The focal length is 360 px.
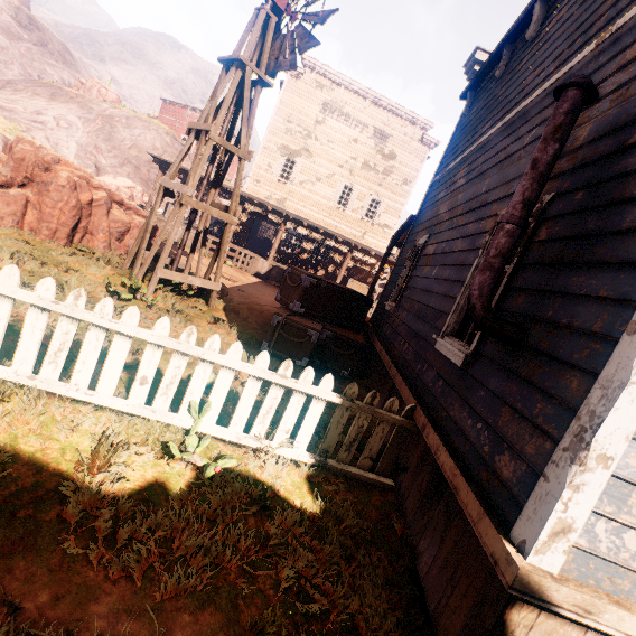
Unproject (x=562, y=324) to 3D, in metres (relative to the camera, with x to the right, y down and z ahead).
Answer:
(1.60, 0.03, 2.33)

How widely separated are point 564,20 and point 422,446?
18.4ft

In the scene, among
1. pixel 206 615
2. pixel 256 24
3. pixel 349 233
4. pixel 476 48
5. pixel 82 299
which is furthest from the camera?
pixel 349 233

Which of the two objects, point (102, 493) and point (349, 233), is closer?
point (102, 493)

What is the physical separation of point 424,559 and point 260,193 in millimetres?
22266

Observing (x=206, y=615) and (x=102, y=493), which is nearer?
(x=206, y=615)

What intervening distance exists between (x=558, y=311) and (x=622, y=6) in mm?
3157

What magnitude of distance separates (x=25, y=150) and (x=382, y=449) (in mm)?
9949

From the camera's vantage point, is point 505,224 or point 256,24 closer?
point 505,224

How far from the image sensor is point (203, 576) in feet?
7.63

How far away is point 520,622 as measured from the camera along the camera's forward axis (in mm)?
2076

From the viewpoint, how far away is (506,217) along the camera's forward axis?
2.57m

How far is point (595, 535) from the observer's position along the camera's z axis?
6.10 ft

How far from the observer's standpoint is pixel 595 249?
2319 mm

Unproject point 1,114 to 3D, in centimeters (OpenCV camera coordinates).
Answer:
(-2378, -1536, 2688)

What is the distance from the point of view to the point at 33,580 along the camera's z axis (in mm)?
1943

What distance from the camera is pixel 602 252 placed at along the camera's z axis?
2233 millimetres

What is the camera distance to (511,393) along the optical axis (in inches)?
101

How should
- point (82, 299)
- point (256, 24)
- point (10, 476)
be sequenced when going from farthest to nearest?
point (256, 24) > point (82, 299) > point (10, 476)

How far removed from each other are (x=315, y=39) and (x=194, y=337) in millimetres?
7616

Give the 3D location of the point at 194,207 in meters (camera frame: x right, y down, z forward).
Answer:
(-2.65, -2.38, 7.67)

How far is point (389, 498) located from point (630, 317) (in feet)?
9.61

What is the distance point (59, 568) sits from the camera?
208 centimetres
